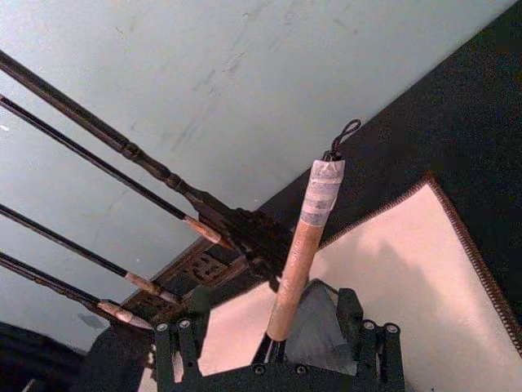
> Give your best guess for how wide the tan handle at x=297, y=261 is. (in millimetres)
Around 13 mm, I'd say.
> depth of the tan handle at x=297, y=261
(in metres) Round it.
Approximately 0.17 m.
